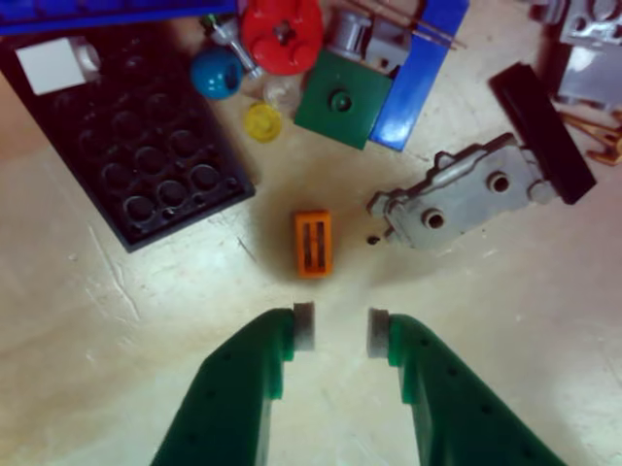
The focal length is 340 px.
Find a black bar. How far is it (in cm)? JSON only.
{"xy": [541, 131], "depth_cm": 9.7}
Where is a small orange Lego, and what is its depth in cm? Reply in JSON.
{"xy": [312, 245], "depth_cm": 11.2}
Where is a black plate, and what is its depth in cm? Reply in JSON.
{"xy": [127, 146], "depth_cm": 10.4}
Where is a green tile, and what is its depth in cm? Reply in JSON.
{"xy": [342, 99], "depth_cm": 9.8}
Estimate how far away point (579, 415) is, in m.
0.134
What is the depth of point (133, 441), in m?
0.149
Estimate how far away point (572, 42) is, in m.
0.088
